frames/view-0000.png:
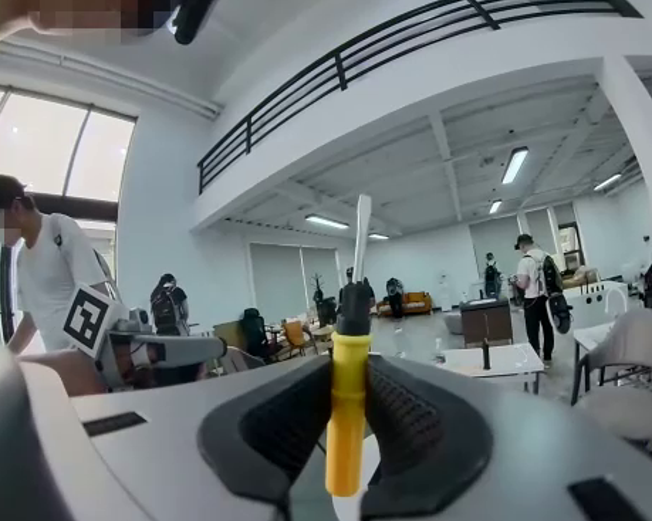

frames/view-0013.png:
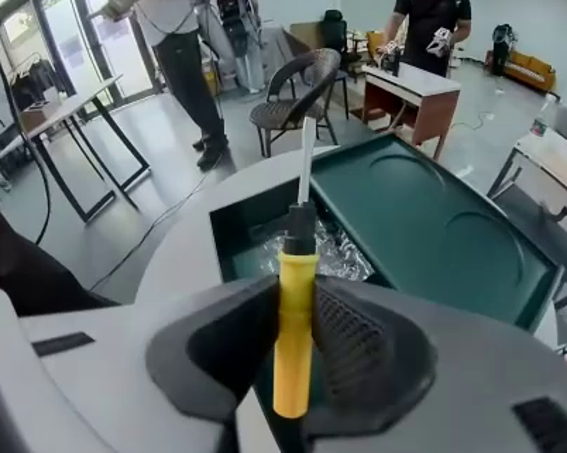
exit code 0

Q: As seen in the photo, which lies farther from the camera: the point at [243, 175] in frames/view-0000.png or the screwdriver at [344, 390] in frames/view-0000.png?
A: The point at [243, 175] in frames/view-0000.png.
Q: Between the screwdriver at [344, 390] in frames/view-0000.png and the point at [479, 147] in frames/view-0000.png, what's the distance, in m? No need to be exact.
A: I'd say 3.2m.
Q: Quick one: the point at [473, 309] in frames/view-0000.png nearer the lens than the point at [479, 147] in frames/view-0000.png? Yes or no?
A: No.
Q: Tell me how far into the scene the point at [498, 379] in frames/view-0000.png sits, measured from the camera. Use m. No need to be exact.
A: It's roughly 1.0m from the lens.
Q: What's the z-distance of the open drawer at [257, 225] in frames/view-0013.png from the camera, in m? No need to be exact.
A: Roughly 0.3m.
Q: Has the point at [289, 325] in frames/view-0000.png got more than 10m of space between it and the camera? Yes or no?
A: No.
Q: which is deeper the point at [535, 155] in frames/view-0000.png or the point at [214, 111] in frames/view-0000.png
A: My answer is the point at [214, 111] in frames/view-0000.png.
